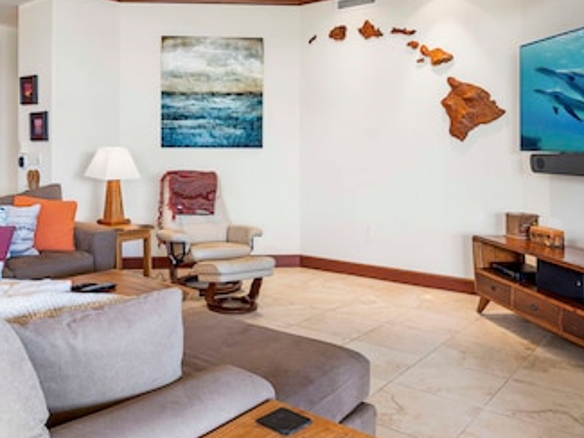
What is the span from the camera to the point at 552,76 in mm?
3953

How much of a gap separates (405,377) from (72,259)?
2.20 metres

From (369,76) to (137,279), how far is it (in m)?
3.01

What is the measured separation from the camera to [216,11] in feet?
17.5

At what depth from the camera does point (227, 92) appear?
541 centimetres

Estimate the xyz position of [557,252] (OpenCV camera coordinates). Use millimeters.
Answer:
(1589, 181, 3733)

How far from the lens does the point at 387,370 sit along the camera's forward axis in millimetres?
3249

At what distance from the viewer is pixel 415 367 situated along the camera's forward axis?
332 cm

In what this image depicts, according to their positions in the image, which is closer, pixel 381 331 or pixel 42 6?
pixel 381 331

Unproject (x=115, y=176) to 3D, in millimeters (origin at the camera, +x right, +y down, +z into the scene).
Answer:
(-1434, -343, 4472)

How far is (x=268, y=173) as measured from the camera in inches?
222

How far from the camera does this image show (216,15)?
17.5ft

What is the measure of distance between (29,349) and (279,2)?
16.0 ft

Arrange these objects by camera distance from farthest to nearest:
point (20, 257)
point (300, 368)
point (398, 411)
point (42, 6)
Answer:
1. point (42, 6)
2. point (20, 257)
3. point (398, 411)
4. point (300, 368)

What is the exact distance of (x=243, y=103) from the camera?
546 cm

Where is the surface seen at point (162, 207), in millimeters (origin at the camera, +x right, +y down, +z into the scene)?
(-1144, -106, 4912)

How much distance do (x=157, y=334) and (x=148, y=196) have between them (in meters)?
4.19

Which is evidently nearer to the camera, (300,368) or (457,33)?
(300,368)

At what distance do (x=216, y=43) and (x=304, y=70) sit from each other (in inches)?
35.6

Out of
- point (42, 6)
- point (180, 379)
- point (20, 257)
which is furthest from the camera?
point (42, 6)

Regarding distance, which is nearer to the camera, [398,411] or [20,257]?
[398,411]

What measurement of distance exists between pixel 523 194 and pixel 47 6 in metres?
4.21

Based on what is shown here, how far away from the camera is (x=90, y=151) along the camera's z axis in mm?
5004
